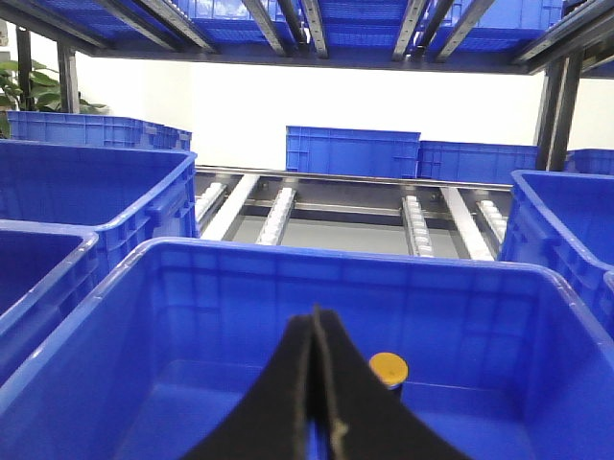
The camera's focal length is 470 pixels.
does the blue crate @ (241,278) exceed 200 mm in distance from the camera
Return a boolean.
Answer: true
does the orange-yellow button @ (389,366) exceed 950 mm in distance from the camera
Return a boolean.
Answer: false
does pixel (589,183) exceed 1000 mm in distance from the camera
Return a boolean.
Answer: false
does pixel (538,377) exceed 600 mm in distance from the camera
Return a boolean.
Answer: false
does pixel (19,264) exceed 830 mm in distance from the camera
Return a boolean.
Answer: false
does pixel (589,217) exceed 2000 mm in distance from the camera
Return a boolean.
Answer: false
